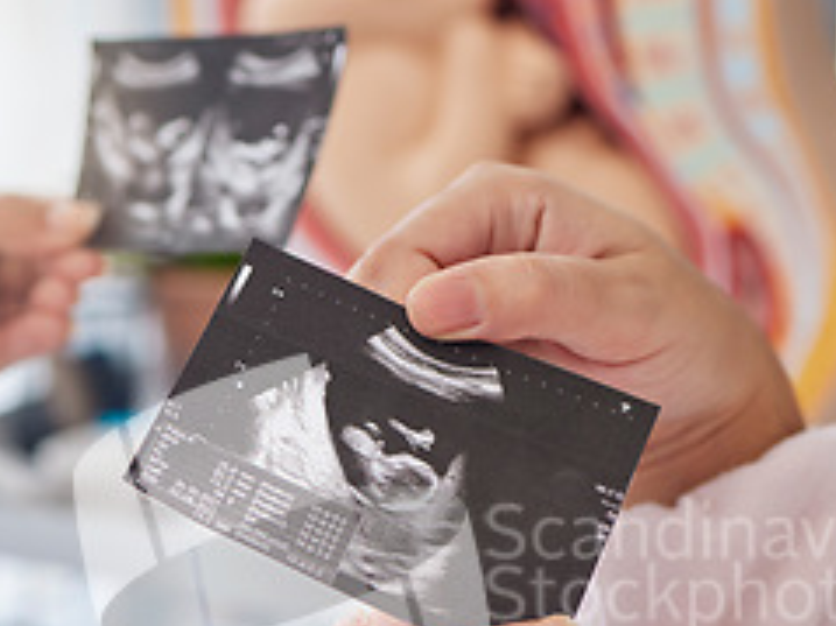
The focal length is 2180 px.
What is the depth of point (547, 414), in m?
0.479
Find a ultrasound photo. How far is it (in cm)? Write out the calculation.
Pixel: (393, 456)
Opposite edges: (176, 386), (610, 526)
Size in the image = √((610 - 176)² + (526 - 386)²) = 456 px
True size ≈ 10.0 cm
Depth = focal length · true size / size in the image = 2180 · 10.0 / 456 = 47.8 cm
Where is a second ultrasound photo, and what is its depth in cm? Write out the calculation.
Pixel: (204, 138)
Opposite edges: (96, 201), (344, 47)
Size in the image = √((344 - 96)² + (201 - 47)²) = 292 px
True size ≈ 9.0 cm
Depth = focal length · true size / size in the image = 2180 · 9.0 / 292 = 67.2 cm
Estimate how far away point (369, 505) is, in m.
0.477
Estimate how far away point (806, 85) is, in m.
0.844
